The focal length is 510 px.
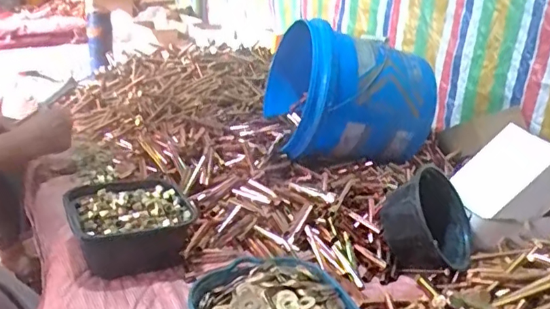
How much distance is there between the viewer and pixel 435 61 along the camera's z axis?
4.301 feet

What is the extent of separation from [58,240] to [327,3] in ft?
3.978

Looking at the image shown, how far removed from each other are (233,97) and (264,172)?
352 millimetres

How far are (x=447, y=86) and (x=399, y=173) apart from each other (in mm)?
423

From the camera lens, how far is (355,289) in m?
0.745

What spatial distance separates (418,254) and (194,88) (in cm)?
71.8

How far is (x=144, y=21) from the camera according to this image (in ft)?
7.674

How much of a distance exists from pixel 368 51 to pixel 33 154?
0.637 metres

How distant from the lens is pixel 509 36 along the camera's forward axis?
1105mm

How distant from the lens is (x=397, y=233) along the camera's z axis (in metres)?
0.772

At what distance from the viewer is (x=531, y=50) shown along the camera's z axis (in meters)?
1.068

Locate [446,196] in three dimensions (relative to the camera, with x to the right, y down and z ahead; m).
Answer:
(0.273, 0.067, 0.821)

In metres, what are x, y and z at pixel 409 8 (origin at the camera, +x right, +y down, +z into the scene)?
(0.361, -0.391, 1.379)

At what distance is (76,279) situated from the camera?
0.687 m

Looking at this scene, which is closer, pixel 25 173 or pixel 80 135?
pixel 25 173

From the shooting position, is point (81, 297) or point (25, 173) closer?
point (81, 297)

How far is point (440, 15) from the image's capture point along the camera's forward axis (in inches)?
50.27

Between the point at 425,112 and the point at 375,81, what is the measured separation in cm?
12.8

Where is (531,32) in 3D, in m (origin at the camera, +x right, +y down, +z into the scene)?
(0.529, -0.251, 1.058)

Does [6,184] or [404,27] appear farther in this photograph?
[404,27]

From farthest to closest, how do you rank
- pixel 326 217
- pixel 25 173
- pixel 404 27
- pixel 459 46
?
pixel 404 27, pixel 459 46, pixel 25 173, pixel 326 217

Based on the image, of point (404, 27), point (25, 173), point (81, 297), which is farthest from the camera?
point (404, 27)

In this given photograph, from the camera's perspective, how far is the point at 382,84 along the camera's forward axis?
3.083ft
